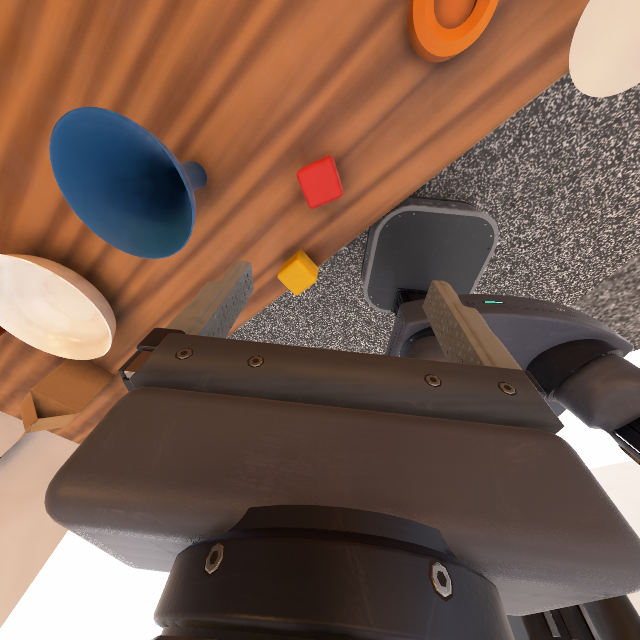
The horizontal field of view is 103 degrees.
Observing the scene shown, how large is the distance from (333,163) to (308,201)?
0.05 meters

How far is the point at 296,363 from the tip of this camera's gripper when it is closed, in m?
0.10

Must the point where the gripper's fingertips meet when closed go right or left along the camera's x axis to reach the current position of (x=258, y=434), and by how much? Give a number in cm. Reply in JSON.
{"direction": "left", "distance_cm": 2.5}

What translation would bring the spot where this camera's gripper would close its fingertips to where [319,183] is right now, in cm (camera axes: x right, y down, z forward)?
(-1.3, -13.1, 12.4)

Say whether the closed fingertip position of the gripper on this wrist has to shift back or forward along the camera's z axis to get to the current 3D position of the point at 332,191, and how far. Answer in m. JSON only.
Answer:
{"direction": "forward", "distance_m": 0.128}

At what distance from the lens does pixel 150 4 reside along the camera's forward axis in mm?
244

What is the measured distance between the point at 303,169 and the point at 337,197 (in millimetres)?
48

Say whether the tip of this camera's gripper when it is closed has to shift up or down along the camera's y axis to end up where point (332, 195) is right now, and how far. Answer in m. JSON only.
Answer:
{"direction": "up", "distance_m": 0.121}

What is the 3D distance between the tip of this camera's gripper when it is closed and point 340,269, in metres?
1.23

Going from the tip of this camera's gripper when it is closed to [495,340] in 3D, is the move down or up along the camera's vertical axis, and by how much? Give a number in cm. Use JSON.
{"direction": "down", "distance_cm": 3.1}

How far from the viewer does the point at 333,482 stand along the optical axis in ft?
0.16

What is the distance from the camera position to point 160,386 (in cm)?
6.5

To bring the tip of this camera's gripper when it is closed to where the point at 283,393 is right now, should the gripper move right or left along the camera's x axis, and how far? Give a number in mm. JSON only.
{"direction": "left", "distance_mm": 22}

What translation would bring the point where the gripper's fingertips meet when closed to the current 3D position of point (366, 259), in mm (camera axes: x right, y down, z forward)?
(200, -253, 996)

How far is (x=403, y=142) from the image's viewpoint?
0.29m

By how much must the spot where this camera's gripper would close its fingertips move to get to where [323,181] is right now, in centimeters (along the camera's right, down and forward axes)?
(-0.8, -13.3, 12.2)

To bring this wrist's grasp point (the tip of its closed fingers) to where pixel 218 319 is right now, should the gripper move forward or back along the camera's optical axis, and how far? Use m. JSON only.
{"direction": "back", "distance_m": 0.045}

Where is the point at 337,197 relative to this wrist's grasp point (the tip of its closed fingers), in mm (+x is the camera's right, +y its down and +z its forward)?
(8, -119, 132)

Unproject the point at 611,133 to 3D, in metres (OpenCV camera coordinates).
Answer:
(1.096, -0.701, 0.955)

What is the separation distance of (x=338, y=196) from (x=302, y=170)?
0.158 ft
